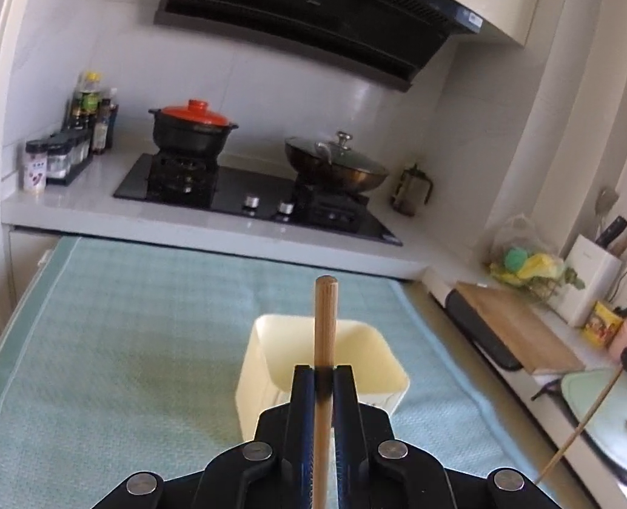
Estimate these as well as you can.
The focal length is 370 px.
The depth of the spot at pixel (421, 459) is 6.5 cm.
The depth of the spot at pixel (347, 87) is 124.9 cm.
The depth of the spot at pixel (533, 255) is 92.4 cm.
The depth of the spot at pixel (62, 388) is 36.0 cm.
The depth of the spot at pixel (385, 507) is 5.8 cm.
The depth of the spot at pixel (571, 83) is 89.9 cm.
